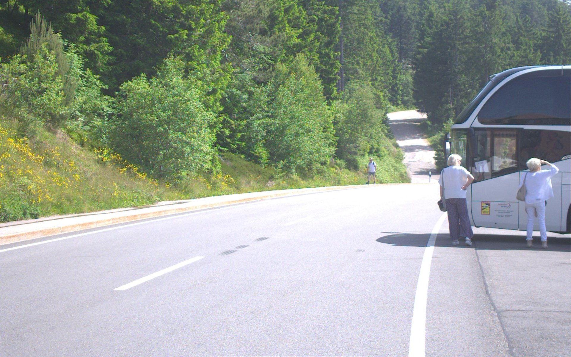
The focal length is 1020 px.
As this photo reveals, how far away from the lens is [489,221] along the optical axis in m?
19.5

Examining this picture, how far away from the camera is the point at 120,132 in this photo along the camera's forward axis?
137ft

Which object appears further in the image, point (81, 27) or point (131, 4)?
point (131, 4)

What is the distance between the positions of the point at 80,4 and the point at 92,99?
5694 mm

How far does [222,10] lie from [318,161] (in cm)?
1677

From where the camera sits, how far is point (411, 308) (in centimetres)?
1066

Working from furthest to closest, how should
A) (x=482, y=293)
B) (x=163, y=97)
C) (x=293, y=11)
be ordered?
(x=293, y=11) → (x=163, y=97) → (x=482, y=293)

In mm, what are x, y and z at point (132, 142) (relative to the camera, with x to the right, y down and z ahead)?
(-5790, -1228, 38930)

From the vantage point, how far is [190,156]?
1560 inches

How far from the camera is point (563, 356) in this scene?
8.14 meters

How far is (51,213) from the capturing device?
25.1 m

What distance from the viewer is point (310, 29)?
70.4 metres

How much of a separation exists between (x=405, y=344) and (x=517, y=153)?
454 inches

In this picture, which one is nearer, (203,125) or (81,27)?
(203,125)

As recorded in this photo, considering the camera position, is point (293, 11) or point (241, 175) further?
point (293, 11)

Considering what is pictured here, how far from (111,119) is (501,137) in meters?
23.6

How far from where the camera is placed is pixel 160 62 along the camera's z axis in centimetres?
4520

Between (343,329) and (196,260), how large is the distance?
5930 millimetres

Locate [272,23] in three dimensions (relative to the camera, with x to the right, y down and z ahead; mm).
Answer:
(-616, -8698, 59102)

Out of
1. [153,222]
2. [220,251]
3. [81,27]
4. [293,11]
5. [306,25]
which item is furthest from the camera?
[306,25]

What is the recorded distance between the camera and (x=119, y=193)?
30.9 m

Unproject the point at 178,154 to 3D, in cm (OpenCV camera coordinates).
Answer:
(-395, -75, 3824)

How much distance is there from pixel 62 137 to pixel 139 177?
9.41ft
